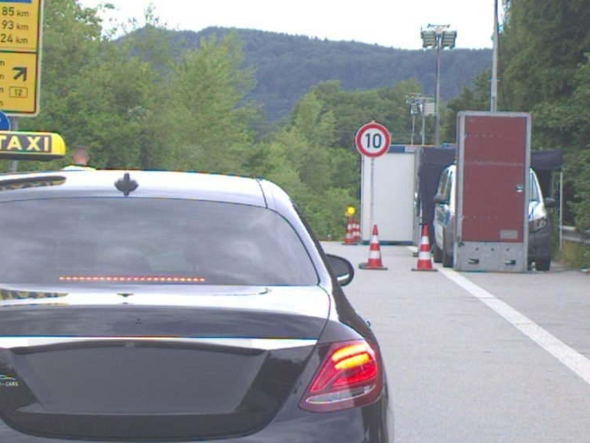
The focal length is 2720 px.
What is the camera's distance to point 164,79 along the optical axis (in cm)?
6790

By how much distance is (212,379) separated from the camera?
8637 mm

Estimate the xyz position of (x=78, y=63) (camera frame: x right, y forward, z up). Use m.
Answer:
(-5.54, 69.32, 4.01)

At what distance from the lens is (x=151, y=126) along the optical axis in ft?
212

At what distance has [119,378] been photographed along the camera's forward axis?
866 centimetres

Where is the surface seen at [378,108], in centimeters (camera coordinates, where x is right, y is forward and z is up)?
(142, 4636, 192)

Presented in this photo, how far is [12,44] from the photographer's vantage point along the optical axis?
56.2 meters

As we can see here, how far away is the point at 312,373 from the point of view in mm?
8625

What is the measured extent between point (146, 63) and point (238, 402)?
2339 inches

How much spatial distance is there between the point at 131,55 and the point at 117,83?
7.74 feet

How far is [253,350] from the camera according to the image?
864 cm

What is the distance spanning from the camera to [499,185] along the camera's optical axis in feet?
151

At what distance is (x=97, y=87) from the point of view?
216ft

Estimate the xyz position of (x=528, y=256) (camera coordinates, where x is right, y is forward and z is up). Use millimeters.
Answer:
(3947, 45931, -588)

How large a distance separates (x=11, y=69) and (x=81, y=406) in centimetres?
4798
